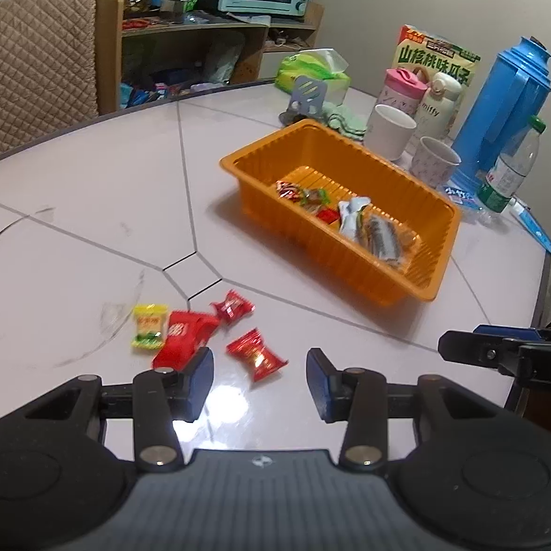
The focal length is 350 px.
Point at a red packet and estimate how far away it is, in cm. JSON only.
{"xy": [250, 348], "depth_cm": 30.5}
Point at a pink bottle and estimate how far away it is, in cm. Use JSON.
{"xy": [401, 92], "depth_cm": 59.5}
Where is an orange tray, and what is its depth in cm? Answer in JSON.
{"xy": [305, 153], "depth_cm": 51.9}
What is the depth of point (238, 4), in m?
1.008
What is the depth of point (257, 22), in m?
1.043
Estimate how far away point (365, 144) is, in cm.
60.9
